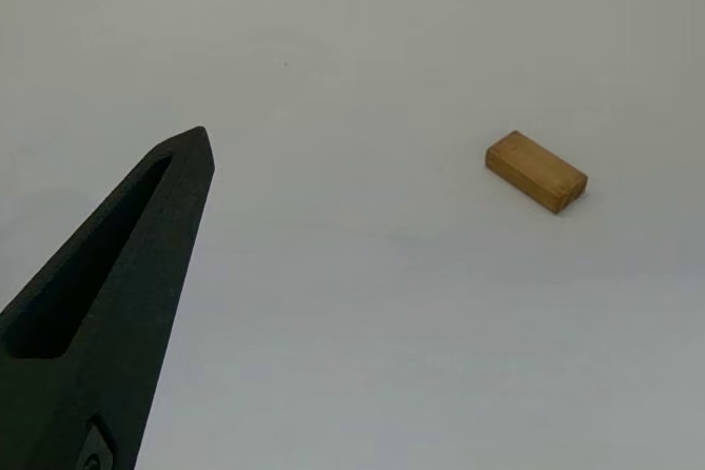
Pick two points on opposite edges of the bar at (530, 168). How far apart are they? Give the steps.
Actual span: about 6.1 cm
Edge pixels: (493, 143), (577, 199)
Span in the image = sqrt((577 - 493)^2 + (199 - 143)^2) = 101 px
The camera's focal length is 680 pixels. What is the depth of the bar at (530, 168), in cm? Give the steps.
Depth = focal length * actual span / span in the image = 680 * 6.1 / 101 = 41.1 cm
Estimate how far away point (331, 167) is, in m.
0.420
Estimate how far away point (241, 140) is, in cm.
44.1
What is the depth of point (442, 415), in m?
0.296
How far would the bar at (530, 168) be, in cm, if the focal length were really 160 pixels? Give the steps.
Depth = focal length * actual span / span in the image = 160 * 6.1 / 101 = 9.7 cm
